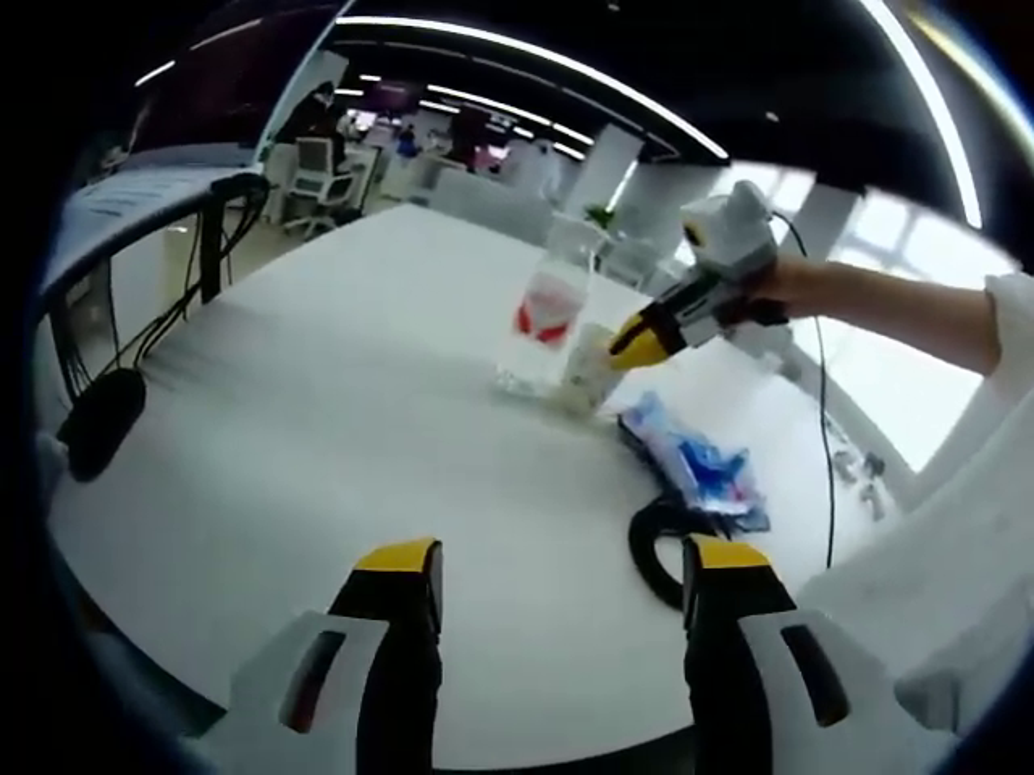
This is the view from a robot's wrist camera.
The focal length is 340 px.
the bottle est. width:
5.2 cm
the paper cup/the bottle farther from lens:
the paper cup
